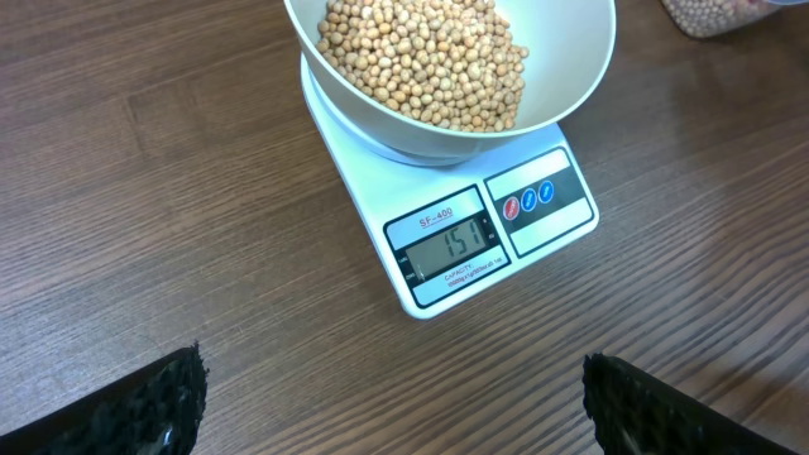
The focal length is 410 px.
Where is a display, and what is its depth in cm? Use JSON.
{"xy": [456, 242], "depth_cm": 25.1}
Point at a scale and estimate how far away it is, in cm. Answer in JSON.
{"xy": [468, 219], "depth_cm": 25.5}
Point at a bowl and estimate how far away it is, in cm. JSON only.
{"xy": [563, 27], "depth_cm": 23.6}
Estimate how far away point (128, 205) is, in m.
0.236
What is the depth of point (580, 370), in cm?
26.7
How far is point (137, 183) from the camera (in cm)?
23.9
